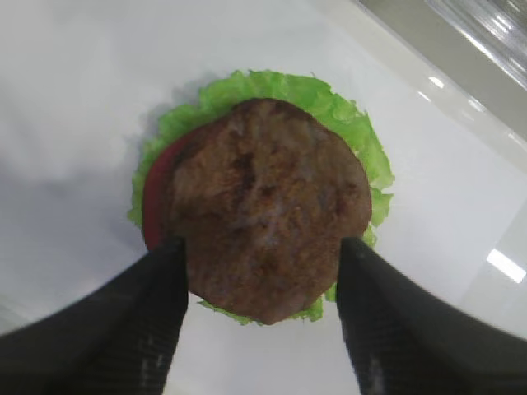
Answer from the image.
how far do I still have to push forward to be even with the brown patty
(in cm)
=> 5.0 cm
Need to align with the brown patty: what's my horizontal and vertical correction? (in cm)
=> Right by 0.2 cm, up by 0.6 cm
